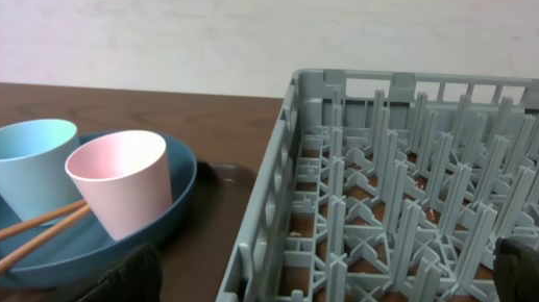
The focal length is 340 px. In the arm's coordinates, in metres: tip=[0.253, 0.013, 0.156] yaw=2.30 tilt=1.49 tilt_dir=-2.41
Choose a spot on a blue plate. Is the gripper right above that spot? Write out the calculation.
Blue plate: at (65, 268)
Where the gripper would land: below the picture
Gap right in the picture ≈ -0.180 m
Gap up in the picture ≈ 0.098 m
Picture right, in the arm's axes = (cos(yaw), sin(yaw)) = (cos(2.30), sin(2.30)) = (-0.666, 0.746)
Picture up, in the arm's axes = (-sin(yaw), cos(yaw)) = (-0.746, -0.666)
Move = gap right * picture right + gap up * picture up = -0.180 * (-0.666, 0.746) + 0.098 * (-0.746, -0.666) = (0.047, -0.200) m
Goal = tip + move = (0.253, 0.013) + (0.047, -0.200) = (0.300, -0.187) m
Distance to move = sqrt(0.047^2 + (-0.200)^2) = 0.205 m
Lined up (within 0.02 m)? 0.205 >= 0.02, so no
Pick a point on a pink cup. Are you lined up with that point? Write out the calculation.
Pink cup: at (122, 184)
Where the gripper would land: below the picture
Gap right in the picture ≈ -0.152 m
Gap up in the picture ≈ 0.144 m
Picture right, in the arm's axes = (cos(yaw), sin(yaw)) = (cos(2.30), sin(2.30)) = (-0.666, 0.746)
Picture up, in the arm's axes = (-sin(yaw), cos(yaw)) = (-0.746, -0.666)
Move = gap right * picture right + gap up * picture up = -0.152 * (-0.666, 0.746) + 0.144 * (-0.746, -0.666) = (-0.006, -0.209) m
Goal = tip + move = (0.253, 0.013) + (-0.006, -0.209) = (0.247, -0.196) m
Distance to move = sqrt((-0.006)^2 + (-0.209)^2) = 0.209 m
Lined up (within 0.02 m)? 0.209 >= 0.02, so no
